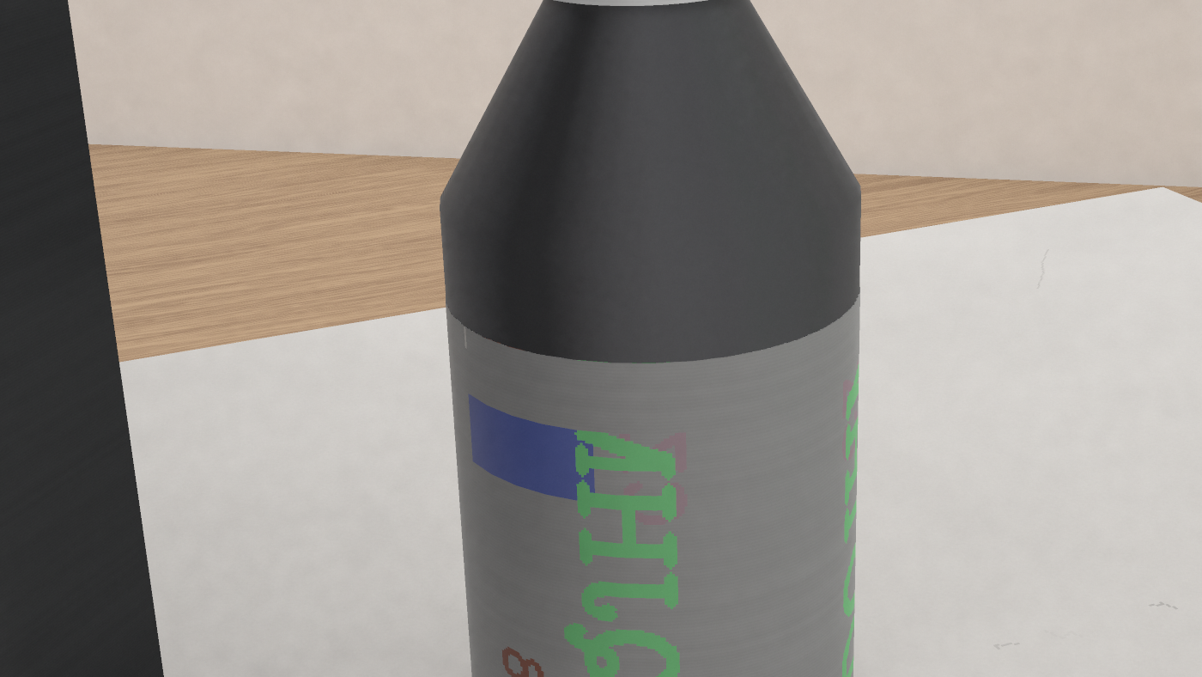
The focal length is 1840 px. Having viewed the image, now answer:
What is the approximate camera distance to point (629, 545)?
0.237 m

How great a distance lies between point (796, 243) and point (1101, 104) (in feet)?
8.667

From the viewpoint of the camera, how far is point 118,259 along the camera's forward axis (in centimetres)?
261.4

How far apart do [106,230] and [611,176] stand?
103.48 inches

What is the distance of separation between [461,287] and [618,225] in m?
0.027

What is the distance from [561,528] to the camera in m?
0.240

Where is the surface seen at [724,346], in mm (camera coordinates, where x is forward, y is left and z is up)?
(228, -15, -1)

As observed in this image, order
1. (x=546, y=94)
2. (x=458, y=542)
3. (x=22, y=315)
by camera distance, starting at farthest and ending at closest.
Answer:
(x=458, y=542), (x=546, y=94), (x=22, y=315)

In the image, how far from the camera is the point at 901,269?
1.622ft

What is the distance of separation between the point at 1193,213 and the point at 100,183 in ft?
8.686

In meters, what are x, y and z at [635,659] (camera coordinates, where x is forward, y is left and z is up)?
(0.244, -0.005, -0.043)

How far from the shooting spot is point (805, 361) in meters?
0.235

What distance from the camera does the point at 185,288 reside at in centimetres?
249.2

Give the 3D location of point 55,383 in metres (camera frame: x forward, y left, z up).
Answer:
(0.217, 0.065, -0.005)

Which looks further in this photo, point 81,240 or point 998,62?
point 998,62

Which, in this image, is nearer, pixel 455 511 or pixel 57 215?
pixel 57 215

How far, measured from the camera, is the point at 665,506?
235 millimetres

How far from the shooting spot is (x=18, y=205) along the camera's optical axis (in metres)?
0.208

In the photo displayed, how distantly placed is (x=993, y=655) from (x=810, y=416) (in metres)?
0.094

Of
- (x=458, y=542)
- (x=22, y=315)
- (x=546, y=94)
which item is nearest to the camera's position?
(x=22, y=315)

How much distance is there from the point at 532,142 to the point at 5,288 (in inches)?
2.59

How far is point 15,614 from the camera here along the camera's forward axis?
215 millimetres
